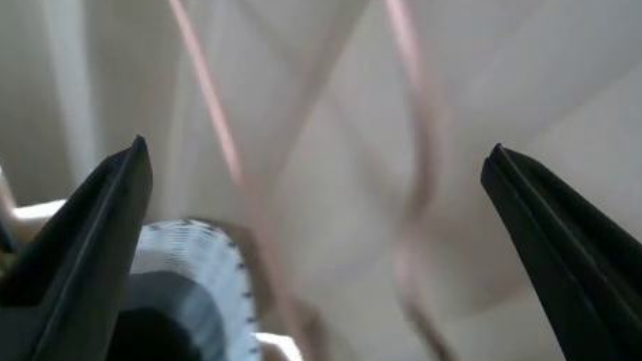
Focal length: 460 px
shallower of the spot at pixel (311, 337) and the spot at pixel (355, 135) = the spot at pixel (355, 135)
est. distance the spot at pixel (405, 0) to the spot at pixel (258, 88) = 196 millimeters
Distance (the spot at pixel (226, 126), the spot at pixel (37, 99)) = 387 millimeters
far object the spot at pixel (405, 0) vs the spot at pixel (37, 99) = the spot at pixel (37, 99)
the spot at pixel (258, 88) depth estimate = 494 millimeters
